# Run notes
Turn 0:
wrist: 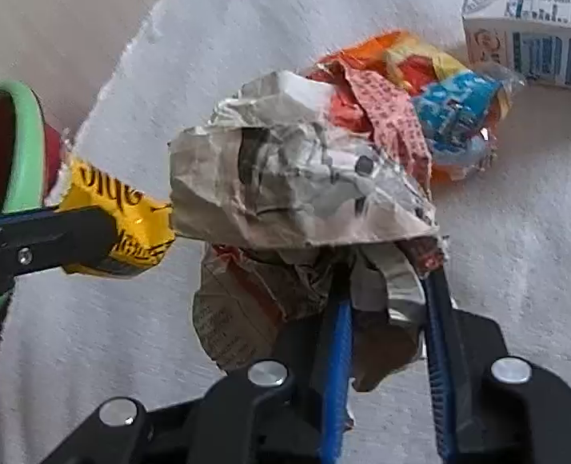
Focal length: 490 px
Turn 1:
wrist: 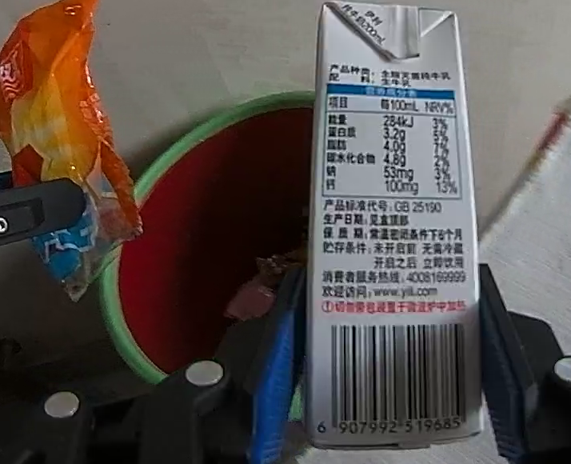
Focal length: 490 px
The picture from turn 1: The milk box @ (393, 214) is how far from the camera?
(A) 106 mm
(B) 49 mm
A

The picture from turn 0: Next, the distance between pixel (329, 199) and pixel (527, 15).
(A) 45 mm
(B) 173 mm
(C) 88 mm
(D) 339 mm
B

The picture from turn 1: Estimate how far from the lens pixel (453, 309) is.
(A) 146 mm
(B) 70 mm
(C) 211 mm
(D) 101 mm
D

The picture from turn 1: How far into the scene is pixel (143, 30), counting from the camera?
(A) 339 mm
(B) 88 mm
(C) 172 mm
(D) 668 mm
A

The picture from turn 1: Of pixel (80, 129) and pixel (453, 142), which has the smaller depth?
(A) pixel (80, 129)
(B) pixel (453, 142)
B

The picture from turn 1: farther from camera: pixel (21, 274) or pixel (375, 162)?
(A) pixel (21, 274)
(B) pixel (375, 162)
A

